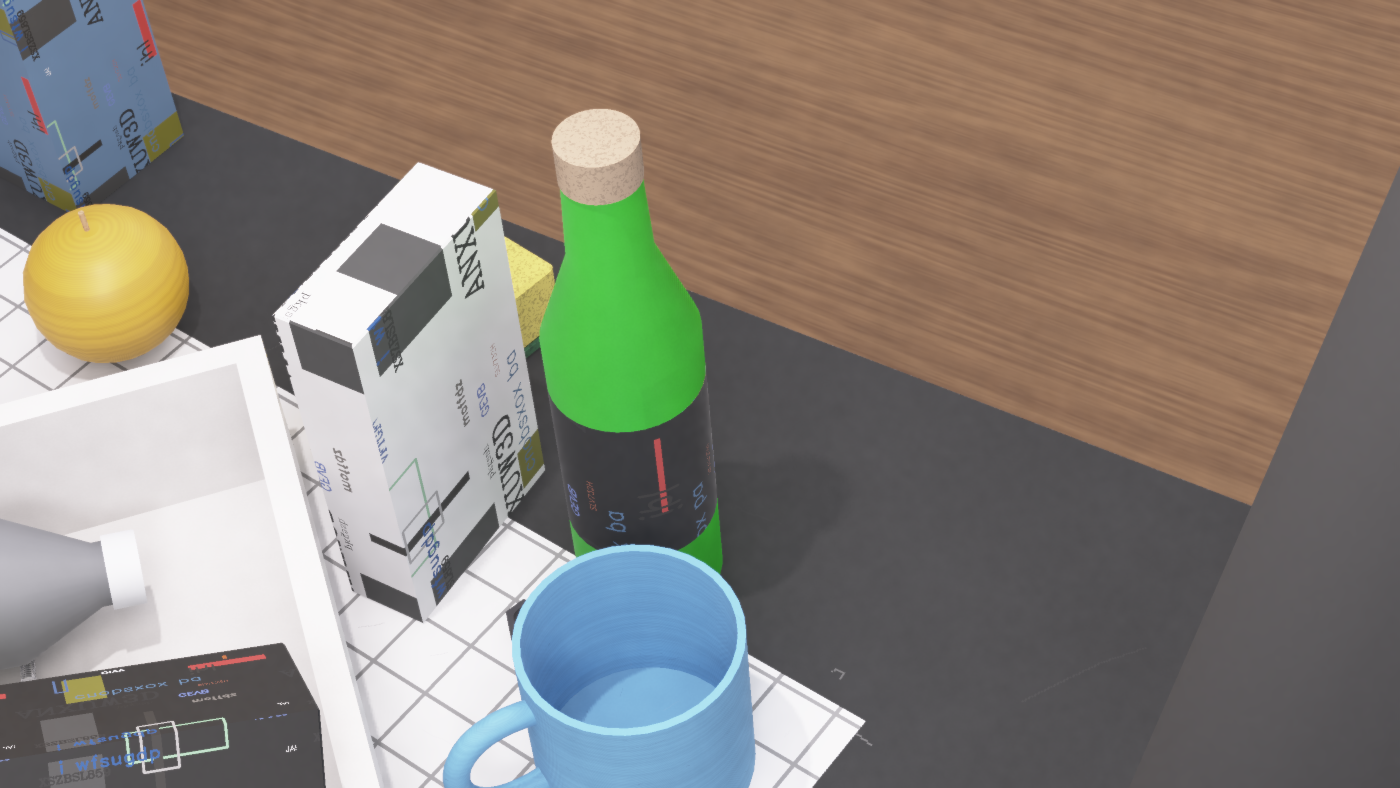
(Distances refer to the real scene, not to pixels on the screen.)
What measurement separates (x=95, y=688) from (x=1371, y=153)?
1.571m

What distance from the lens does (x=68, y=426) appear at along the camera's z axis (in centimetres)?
90.4

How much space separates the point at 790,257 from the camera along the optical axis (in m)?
1.999

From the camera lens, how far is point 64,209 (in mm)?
1090

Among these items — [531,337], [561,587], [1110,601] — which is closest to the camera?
[561,587]

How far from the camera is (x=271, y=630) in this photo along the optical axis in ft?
2.971

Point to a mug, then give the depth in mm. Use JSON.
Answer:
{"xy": [626, 672], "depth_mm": 879}

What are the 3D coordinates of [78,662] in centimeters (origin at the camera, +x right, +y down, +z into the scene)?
(-25.1, 10.8, 90.1)

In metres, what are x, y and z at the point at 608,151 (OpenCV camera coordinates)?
(-0.031, -0.081, 0.746)

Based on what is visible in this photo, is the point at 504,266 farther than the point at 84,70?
No

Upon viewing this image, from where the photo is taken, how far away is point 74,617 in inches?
34.20

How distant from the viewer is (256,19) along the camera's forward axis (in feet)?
7.492

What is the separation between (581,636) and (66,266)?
299 mm

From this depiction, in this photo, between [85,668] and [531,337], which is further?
[531,337]

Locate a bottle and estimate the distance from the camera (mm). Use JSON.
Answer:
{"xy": [625, 358], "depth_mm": 794}

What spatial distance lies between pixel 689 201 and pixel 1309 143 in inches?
22.63

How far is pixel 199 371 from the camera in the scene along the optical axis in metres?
0.907

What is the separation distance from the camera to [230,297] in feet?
3.424

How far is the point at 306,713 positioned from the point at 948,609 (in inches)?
11.42
